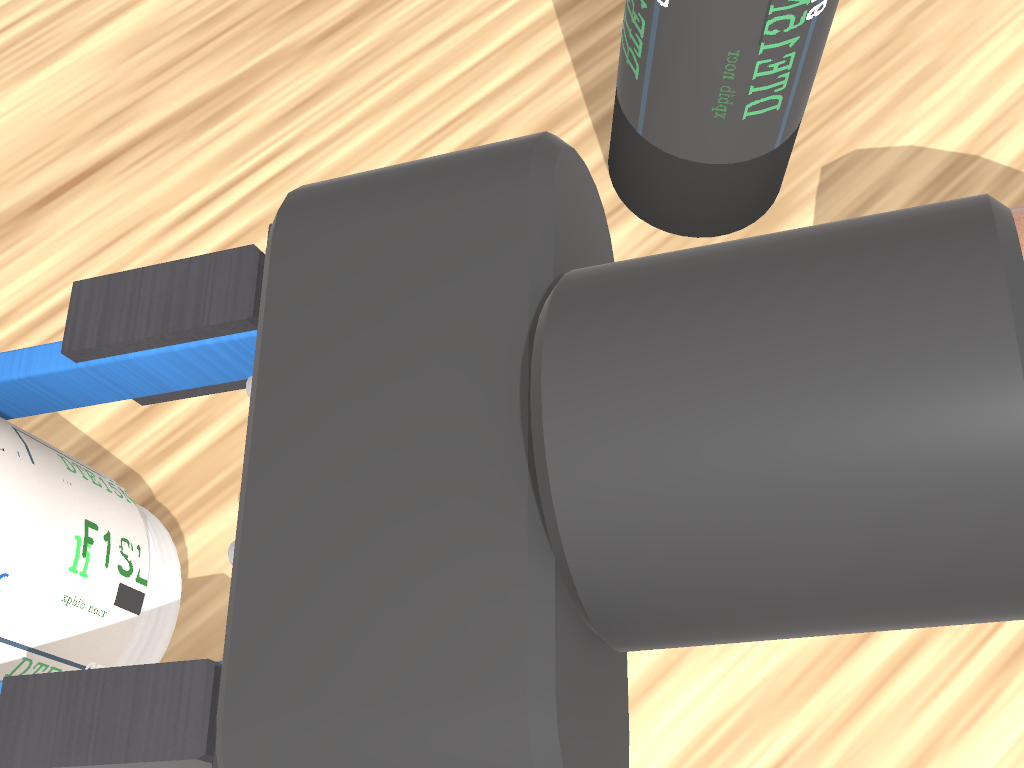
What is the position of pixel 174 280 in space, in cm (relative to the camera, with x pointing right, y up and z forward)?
(-7.3, 2.2, 28.0)

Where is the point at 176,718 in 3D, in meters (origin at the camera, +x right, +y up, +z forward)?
(-0.061, -0.061, 0.235)

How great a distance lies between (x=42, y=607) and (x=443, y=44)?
0.870ft

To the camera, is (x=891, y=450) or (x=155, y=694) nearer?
(x=891, y=450)

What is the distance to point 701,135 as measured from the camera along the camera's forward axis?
38.6cm

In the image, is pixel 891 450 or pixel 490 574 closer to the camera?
pixel 891 450

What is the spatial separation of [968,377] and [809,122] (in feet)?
0.935

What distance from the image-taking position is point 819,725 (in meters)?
0.358

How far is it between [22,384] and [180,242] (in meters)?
0.143

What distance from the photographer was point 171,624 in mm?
329

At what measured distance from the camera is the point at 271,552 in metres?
0.231

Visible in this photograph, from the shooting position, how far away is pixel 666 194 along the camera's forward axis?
41.6 centimetres

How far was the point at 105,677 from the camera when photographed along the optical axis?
0.245m

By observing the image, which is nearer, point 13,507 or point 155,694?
point 155,694

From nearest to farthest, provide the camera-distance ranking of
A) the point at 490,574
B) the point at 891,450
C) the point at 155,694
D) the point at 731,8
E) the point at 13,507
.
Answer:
the point at 891,450
the point at 490,574
the point at 155,694
the point at 13,507
the point at 731,8

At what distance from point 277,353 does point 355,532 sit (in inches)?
1.69

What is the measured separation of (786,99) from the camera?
0.378 meters

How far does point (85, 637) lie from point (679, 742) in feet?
0.524

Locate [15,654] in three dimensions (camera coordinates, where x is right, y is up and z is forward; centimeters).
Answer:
(-10.9, -5.9, 28.5)

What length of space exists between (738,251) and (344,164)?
0.831 ft

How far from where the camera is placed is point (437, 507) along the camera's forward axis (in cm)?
22.3

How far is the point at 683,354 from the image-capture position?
0.204 m

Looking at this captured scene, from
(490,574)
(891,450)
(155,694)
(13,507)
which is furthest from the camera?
(13,507)
